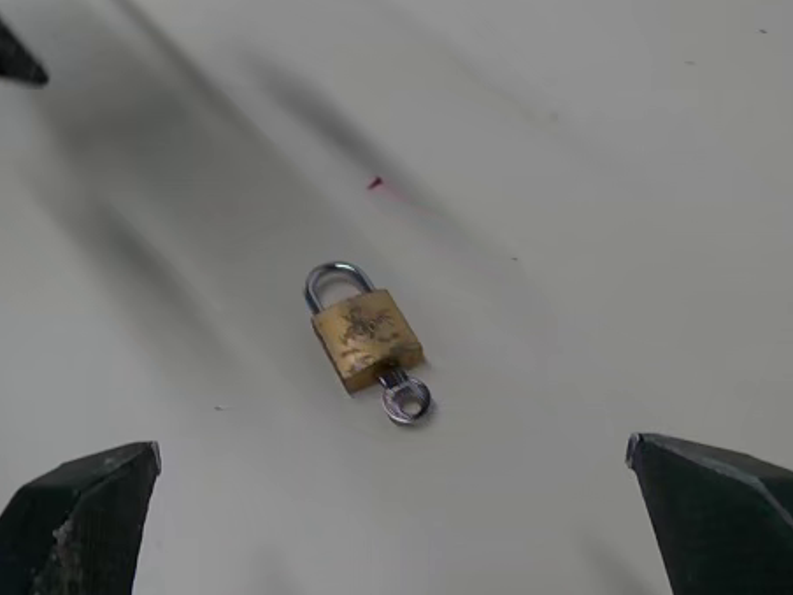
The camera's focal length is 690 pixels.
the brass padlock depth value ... 7 inches
